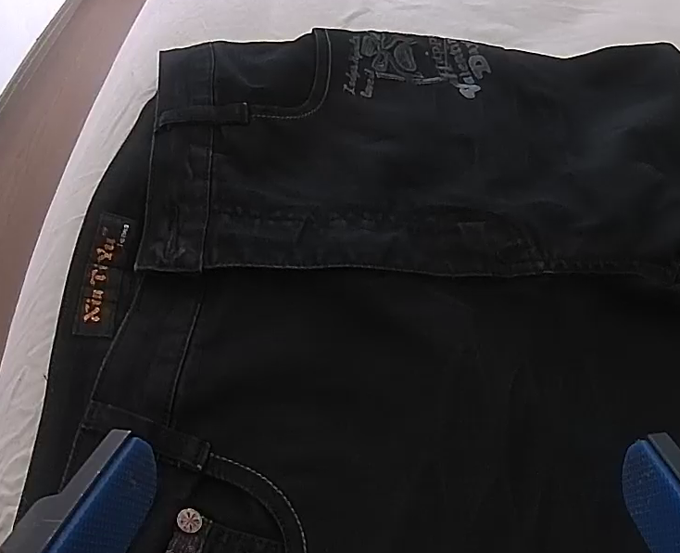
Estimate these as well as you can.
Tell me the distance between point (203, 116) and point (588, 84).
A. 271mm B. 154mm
A

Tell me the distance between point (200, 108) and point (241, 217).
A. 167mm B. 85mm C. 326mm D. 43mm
B

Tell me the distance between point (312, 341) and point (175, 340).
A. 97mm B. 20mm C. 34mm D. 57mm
D

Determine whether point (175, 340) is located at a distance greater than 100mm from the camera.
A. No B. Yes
B

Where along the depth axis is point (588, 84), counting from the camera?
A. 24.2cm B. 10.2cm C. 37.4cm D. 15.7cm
C

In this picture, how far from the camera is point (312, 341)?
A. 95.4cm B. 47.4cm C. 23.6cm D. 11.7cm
C

